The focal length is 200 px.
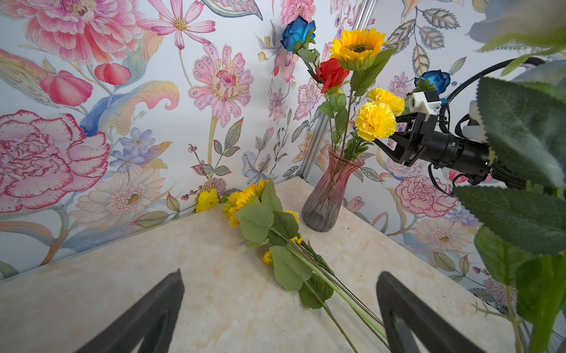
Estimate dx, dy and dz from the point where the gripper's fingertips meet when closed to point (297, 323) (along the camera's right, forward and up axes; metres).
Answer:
(0.028, 0.246, -0.194)

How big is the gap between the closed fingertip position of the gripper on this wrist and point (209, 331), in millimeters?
280

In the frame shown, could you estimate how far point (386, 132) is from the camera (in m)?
0.35

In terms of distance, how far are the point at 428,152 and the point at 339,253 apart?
0.31m

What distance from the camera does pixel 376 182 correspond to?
29.11 inches

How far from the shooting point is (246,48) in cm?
41.0

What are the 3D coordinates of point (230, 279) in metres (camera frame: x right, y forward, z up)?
(-0.094, 0.370, -0.188)

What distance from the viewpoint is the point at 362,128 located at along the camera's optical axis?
1.141ft

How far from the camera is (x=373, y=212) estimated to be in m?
0.76

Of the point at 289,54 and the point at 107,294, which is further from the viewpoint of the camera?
the point at 289,54

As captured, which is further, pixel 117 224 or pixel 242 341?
pixel 117 224

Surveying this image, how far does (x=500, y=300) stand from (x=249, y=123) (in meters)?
0.87

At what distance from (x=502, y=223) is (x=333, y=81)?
1.192ft

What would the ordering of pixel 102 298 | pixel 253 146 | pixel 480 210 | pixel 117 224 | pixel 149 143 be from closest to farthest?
pixel 480 210 → pixel 102 298 → pixel 149 143 → pixel 117 224 → pixel 253 146

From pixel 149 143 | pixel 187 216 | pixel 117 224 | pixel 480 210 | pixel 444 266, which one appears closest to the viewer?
pixel 480 210

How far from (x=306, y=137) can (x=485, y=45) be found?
0.55 metres

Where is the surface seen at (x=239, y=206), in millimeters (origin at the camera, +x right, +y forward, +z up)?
(-81, 393, -63)

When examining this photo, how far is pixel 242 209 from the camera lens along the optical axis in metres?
0.38

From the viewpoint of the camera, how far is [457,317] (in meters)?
0.46

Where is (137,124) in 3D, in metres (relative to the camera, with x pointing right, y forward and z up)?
(-0.233, 0.323, 0.073)

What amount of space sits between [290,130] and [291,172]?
19.8 cm

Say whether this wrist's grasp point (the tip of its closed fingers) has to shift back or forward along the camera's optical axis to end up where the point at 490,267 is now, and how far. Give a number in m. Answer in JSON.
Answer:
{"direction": "forward", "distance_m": 0.067}

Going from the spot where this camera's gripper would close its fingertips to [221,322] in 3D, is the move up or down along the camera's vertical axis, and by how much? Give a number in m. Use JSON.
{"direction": "down", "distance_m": 0.169}

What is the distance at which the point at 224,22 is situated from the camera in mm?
354

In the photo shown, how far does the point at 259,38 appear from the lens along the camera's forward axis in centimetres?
42.2

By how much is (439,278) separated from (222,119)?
0.72 m

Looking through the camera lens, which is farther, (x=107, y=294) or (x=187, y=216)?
(x=187, y=216)
